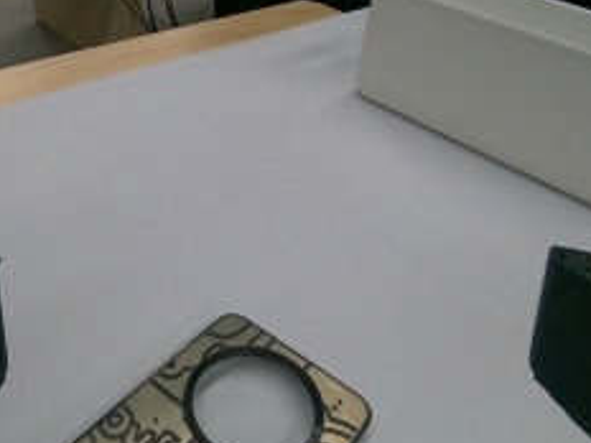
[INFO] distance from camera to the spot at (243, 118) (centimetres): 41.9
[INFO] depth at the spot at (202, 169) (centimetres): 35.7
[INFO] Euclidean the spot at (36, 36)–the spot at (396, 70) (centimetres): 178.7
[INFO] line length the spot at (215, 187) to the spot at (510, 271) (centimetres): 17.9
